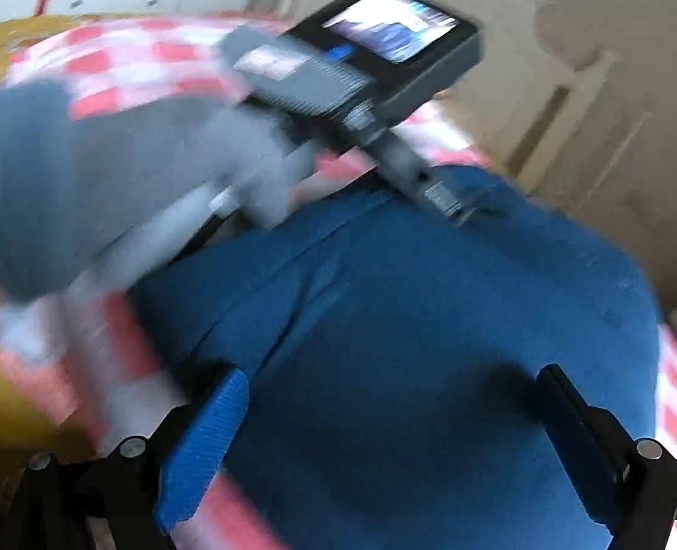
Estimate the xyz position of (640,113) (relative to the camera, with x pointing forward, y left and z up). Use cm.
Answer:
(79.6, -90.5, 50.6)

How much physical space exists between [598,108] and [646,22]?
1.229ft

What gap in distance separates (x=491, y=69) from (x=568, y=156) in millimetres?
397

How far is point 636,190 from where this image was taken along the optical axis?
87.7cm

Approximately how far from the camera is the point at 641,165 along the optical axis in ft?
2.769

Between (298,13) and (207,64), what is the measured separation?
59.20 inches

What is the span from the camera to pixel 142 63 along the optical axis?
0.358 m

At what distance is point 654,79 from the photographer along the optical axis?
0.727 metres

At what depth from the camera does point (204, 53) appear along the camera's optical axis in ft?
1.385

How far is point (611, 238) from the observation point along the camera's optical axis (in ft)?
3.194

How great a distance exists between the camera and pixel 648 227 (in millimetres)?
879

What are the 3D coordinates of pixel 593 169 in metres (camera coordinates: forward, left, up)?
(0.955, -0.794, 0.339)

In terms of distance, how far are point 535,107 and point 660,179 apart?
0.475 metres

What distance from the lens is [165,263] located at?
152 mm

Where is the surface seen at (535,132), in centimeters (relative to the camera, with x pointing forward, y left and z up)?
(102.7, -62.1, 46.5)

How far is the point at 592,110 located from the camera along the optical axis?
90.0 centimetres

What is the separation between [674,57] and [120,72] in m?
1.371
